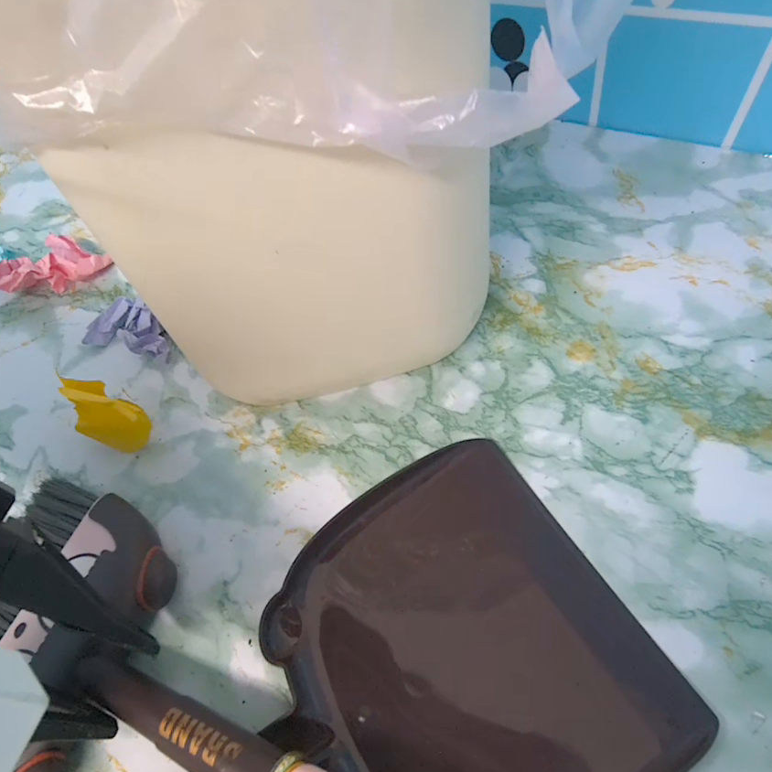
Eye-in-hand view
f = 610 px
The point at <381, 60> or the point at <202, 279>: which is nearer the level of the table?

The point at <202, 279>.

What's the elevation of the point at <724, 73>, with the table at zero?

~4.0 centimetres.

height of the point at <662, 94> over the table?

~2.6 centimetres.

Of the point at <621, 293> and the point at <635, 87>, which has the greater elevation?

The point at <635, 87>.

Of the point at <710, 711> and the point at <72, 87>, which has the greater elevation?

The point at <72, 87>.

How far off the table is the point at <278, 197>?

~13.3 centimetres.

